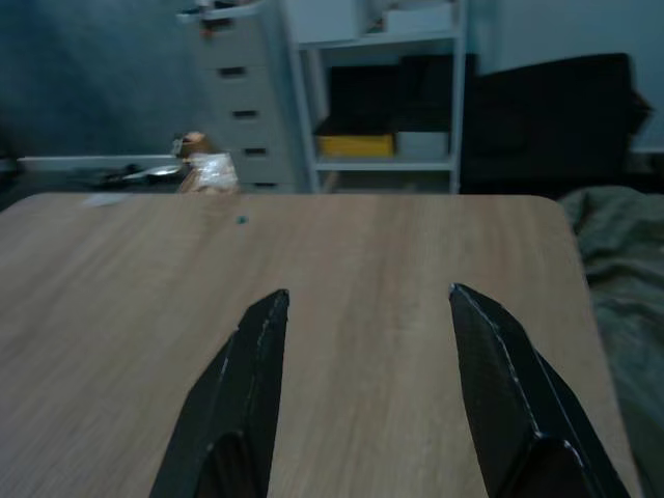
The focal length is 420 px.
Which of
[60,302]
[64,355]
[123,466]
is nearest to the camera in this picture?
[123,466]

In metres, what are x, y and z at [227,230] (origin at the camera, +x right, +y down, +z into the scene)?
(-0.124, -0.021, 0.479)

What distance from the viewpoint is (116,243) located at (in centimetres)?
49.3

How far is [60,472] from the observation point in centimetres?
28.6

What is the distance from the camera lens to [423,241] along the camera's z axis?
0.414 m

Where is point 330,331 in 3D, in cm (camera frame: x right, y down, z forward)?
(-0.6, 6.7, 34.6)

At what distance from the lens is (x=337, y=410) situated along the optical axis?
0.960ft

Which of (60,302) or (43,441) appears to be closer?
(43,441)

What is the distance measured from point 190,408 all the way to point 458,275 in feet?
1.076

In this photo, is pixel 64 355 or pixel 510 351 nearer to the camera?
pixel 510 351

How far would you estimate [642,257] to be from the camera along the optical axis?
27.20 inches

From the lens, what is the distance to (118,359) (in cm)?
35.6

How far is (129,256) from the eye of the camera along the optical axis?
468 millimetres

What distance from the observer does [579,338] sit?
1.007 feet

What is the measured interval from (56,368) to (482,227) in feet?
1.327

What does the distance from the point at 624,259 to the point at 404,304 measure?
1.755ft

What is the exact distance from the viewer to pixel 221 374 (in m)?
0.078

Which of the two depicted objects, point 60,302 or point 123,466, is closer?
point 123,466

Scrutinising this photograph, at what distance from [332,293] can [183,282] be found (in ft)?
0.509

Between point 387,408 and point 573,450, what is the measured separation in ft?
0.783

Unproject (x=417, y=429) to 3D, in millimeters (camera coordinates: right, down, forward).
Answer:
(52, 117, 275)

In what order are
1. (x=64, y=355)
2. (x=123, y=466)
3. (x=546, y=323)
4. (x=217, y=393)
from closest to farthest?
(x=217, y=393), (x=123, y=466), (x=546, y=323), (x=64, y=355)
